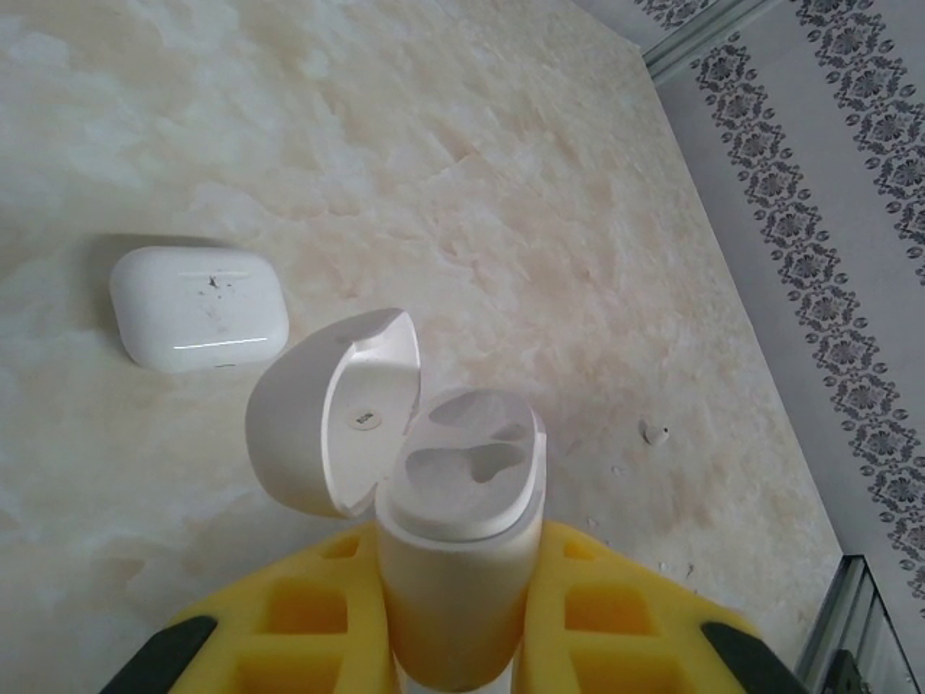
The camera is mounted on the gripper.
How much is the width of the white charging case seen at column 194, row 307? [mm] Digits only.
58

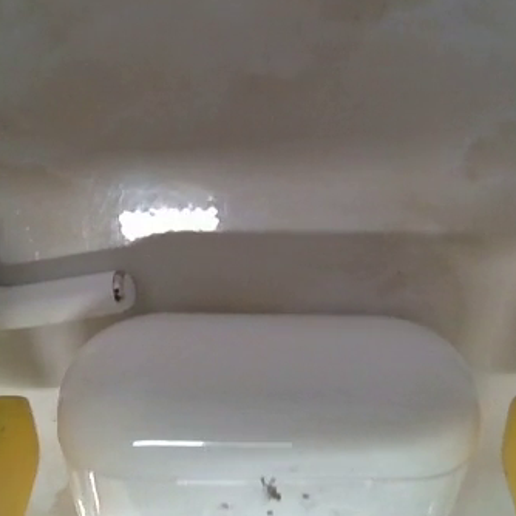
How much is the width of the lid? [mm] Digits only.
21

